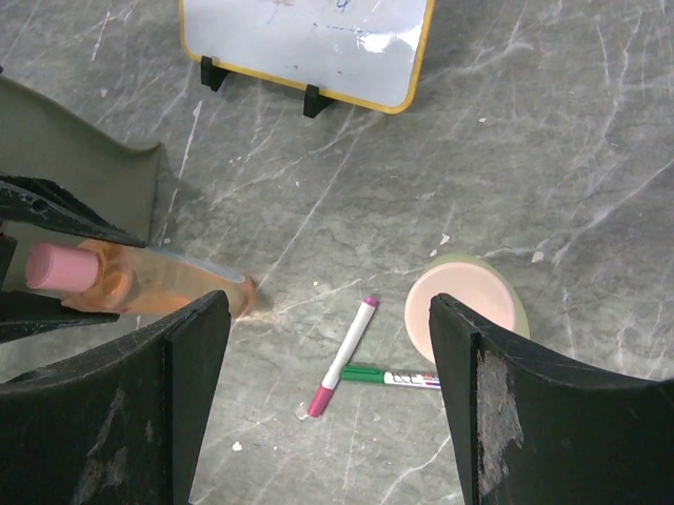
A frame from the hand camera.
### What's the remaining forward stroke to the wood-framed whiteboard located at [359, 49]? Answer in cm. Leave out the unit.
30.0

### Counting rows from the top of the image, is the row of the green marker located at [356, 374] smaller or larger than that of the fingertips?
larger

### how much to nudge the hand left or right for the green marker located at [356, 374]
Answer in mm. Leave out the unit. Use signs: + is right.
13

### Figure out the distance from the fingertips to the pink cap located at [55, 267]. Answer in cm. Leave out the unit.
20.9

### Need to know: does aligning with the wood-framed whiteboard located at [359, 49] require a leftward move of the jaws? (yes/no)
no

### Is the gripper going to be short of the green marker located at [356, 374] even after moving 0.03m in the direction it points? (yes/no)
yes

